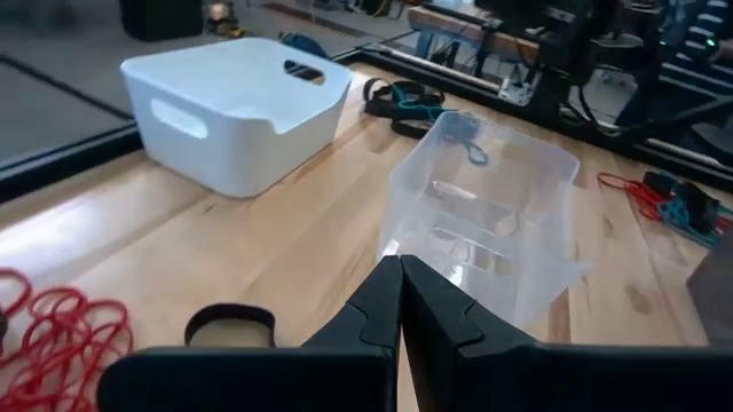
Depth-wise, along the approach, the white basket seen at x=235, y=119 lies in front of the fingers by 177 mm.
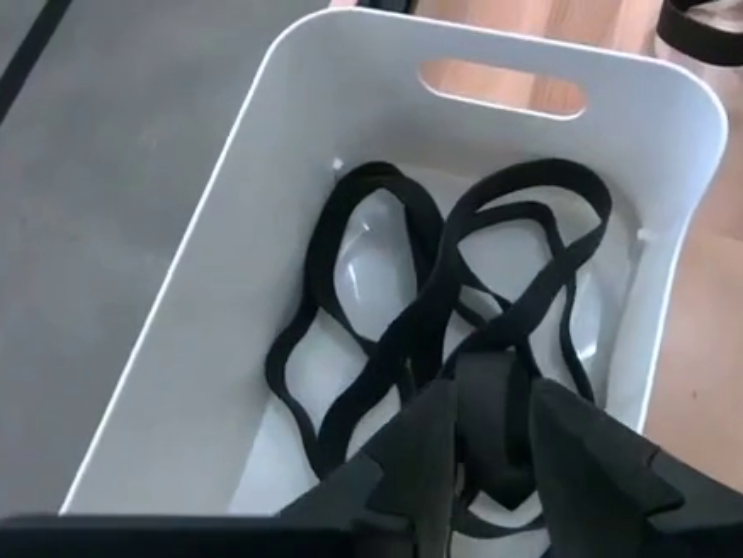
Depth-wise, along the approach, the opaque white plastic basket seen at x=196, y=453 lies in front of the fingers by 59 mm.
